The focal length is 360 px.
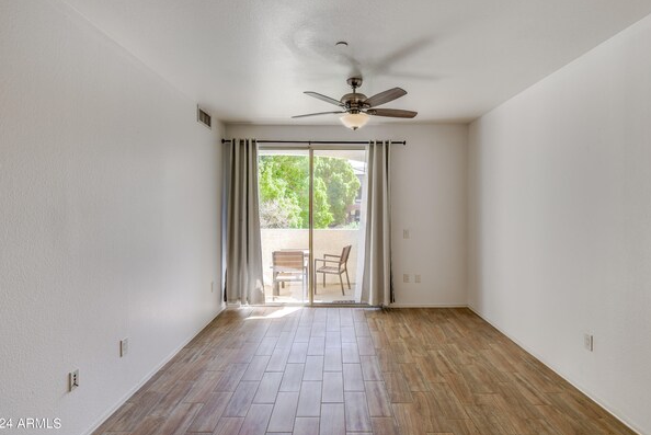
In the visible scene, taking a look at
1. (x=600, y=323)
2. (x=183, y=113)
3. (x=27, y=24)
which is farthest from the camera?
(x=183, y=113)

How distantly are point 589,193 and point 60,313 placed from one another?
3459mm

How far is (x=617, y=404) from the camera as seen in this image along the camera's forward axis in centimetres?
232

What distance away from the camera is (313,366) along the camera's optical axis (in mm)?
3119

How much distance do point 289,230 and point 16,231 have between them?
3.44 m

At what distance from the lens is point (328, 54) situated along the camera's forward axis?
2605 millimetres

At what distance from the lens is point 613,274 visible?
2354 mm

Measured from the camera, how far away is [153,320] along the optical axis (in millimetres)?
3000

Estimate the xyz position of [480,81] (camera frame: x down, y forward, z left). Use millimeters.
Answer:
(-1226, 3187, -1400)

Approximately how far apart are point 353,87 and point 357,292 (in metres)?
2.86

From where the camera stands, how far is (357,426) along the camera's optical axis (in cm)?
225

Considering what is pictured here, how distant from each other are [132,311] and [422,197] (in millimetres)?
3655

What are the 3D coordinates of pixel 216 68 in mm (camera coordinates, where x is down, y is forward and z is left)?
(-1206, 2902, 879)

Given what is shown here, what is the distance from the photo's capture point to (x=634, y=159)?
218cm

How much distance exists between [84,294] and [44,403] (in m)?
0.57

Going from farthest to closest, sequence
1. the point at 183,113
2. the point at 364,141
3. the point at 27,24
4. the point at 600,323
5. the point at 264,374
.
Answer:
1. the point at 364,141
2. the point at 183,113
3. the point at 264,374
4. the point at 600,323
5. the point at 27,24

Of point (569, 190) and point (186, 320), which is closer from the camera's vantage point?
point (569, 190)

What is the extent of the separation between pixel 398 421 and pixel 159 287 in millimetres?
2161

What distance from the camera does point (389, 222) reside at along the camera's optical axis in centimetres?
479

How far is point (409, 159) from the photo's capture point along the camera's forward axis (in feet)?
16.0

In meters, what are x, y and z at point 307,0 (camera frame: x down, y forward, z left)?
(-1.17, 1.92, 0.10)

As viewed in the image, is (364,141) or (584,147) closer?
(584,147)

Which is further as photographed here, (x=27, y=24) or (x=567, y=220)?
(x=567, y=220)
